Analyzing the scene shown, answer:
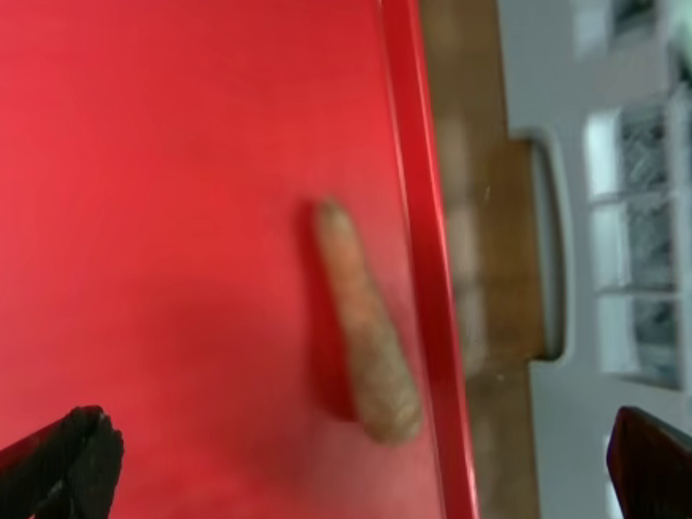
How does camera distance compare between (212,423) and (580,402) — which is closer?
(212,423)

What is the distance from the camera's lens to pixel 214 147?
0.778 feet

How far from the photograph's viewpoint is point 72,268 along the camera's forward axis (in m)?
0.211

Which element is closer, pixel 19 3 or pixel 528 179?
pixel 19 3

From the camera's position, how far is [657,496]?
0.079m

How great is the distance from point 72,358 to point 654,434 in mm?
208

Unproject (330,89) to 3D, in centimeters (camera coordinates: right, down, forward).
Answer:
(-0.8, -8.8, 26.5)

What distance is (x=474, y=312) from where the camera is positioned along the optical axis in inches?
12.65

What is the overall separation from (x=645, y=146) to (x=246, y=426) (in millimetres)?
255

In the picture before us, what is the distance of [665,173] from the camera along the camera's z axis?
25.7 centimetres

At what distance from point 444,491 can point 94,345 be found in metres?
0.214

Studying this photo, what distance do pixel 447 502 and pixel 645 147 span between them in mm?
234

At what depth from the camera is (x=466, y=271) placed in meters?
0.317

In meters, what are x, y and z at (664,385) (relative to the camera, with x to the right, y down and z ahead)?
(0.174, 0.069, 0.273)

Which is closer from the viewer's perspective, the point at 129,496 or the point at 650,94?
the point at 129,496

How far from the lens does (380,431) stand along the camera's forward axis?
0.831 ft

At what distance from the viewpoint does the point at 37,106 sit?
203 millimetres

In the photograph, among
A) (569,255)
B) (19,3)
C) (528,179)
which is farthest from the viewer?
(528,179)

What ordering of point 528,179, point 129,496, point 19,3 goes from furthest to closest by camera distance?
point 528,179
point 129,496
point 19,3

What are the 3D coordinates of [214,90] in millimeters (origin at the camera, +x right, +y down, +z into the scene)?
(-60, -77, 236)

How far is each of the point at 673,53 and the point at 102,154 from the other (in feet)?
0.902

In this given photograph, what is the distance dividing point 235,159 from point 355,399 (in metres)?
0.131

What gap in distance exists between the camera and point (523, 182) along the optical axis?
341 millimetres
